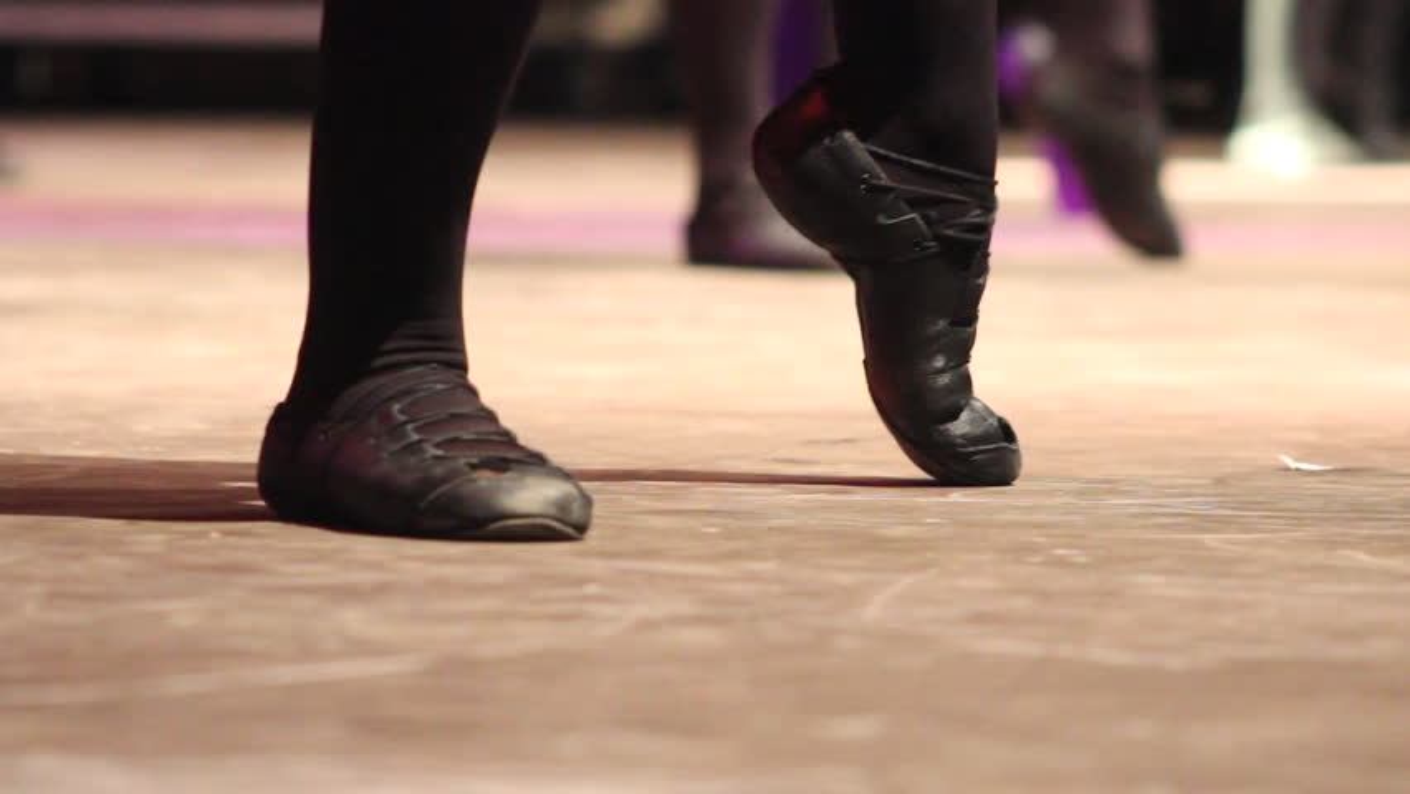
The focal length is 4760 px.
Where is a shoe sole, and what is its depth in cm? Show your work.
Pixel: (470, 535)
Edge pixels: (265, 502), (580, 538)
Span in the image = √((580 − 265)² + (538 − 502)²) = 317 px
Physical span ≈ 15.9 cm
Distance = focal length × physical span ÷ span in the image = 4760 × 15.9 ÷ 317 = 238.8 cm
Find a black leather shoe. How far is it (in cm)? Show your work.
Pixel: (901, 278)
Edge pixels: (811, 83), (993, 483)
Span in the image = √((993 − 811)² + (483 − 83)²) = 439 px
Physical span ≈ 24.1 cm
Distance = focal length × physical span ÷ span in the image = 4760 × 24.1 ÷ 439 = 261.3 cm
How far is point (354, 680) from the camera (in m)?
2.00
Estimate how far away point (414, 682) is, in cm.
199.8
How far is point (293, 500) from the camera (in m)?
2.48
